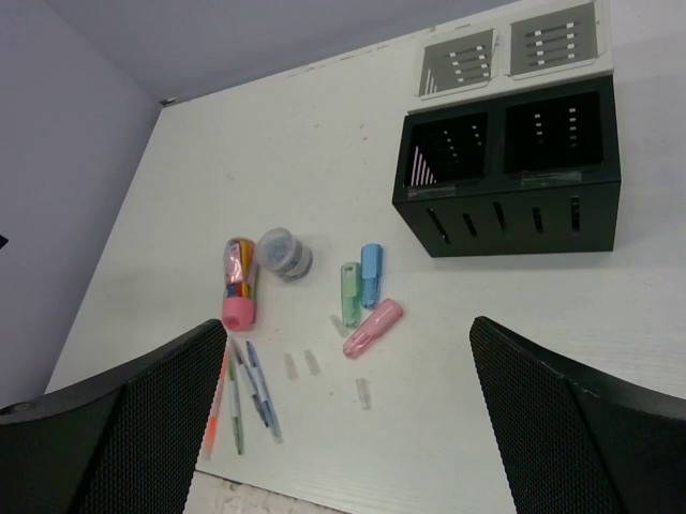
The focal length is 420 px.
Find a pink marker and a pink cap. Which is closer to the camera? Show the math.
Pink marker: at (389, 311), depth ~ 48.7 cm
Pink cap: at (237, 307), depth ~ 56.6 cm
Comparison: 48.7 < 56.6
Closer to the camera: pink marker
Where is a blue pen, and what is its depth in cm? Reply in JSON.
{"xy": [263, 393], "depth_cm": 53.1}
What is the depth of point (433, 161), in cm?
47.3
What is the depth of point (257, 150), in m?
0.749
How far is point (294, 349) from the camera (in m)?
0.542
